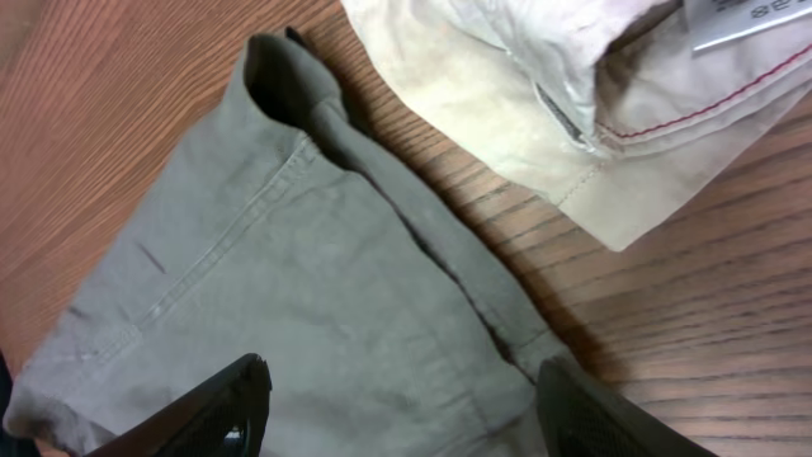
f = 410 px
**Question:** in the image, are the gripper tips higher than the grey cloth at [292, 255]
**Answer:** No.

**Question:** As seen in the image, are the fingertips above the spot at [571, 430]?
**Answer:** Yes.

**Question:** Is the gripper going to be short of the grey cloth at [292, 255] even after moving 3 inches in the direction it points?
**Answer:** Yes

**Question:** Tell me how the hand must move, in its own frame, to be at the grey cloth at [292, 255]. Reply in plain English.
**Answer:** It's 2.6 inches to the left, 1.7 inches down and 5.5 inches forward in the gripper's frame.

